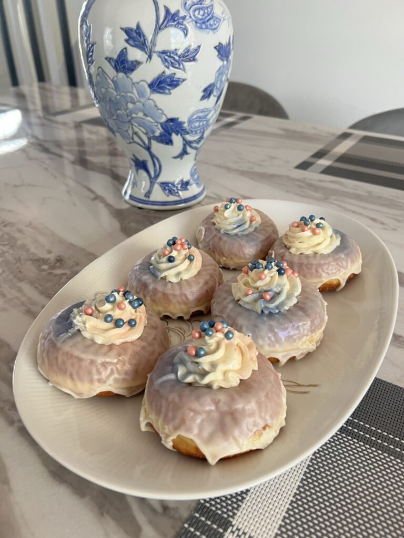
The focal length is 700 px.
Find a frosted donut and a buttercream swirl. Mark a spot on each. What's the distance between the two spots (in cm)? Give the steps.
Frosted donut: pixel (216, 406), depth ≈ 43.1 cm
Buttercream swirl: pixel (218, 360), depth ≈ 44.4 cm
Gap across the image ≈ 2.7 cm
Depth gap = 44.4 - 43.1 = 1.3 cm
Straight-line distance = √(gap across the image² + depth gap²) = √(2.7² + 1.3²) = 3.0 cm
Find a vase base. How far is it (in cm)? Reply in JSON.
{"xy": [163, 203], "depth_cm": 76.3}
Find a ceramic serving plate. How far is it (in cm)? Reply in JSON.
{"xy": [304, 380], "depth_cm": 48.7}
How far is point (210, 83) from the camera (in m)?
0.670
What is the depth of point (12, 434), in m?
0.465
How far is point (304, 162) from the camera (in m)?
0.926
